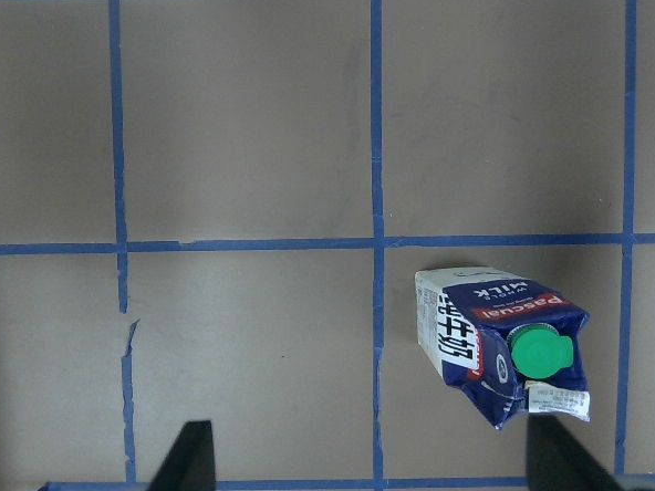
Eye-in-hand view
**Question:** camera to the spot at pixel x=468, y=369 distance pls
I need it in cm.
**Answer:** The camera is 35.3 cm from the spot at pixel x=468, y=369.

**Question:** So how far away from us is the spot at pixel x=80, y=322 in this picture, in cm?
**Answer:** It's roughly 49.7 cm from the lens.

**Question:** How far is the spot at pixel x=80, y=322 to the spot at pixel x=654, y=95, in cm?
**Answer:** That's roughly 58.4 cm.

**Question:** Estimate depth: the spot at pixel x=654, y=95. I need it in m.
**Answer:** 0.476 m from the camera.

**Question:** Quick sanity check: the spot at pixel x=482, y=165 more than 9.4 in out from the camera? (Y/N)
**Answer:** Y

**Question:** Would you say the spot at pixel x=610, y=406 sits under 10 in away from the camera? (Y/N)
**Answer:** N

